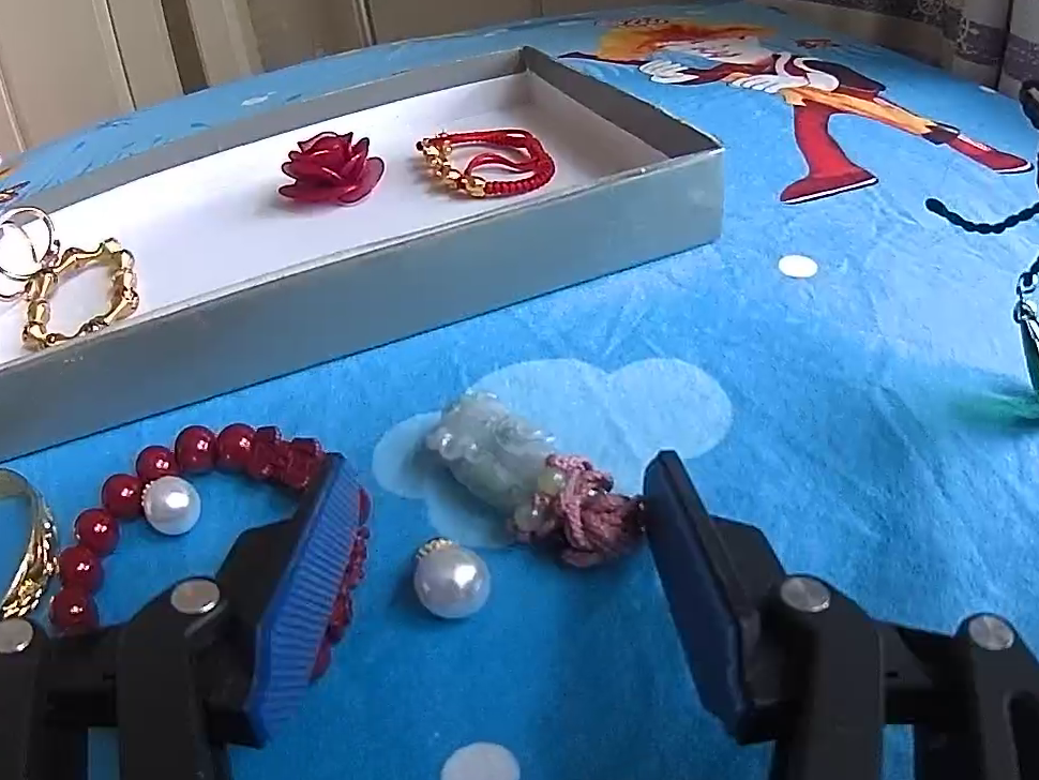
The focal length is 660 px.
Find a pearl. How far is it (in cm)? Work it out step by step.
Pixel: (452, 581)
Edge pixels: (412, 579), (490, 579)
Size in the image = 490 - 412 = 78 px
True size: about 1.4 cm
Depth = focal length * true size / size in the image = 660 * 1.4 / 78 = 11.8 cm
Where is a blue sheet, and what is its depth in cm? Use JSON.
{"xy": [852, 406], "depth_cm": 14.3}
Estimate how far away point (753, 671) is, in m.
0.068
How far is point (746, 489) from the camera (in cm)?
13.0
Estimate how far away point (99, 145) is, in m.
0.428
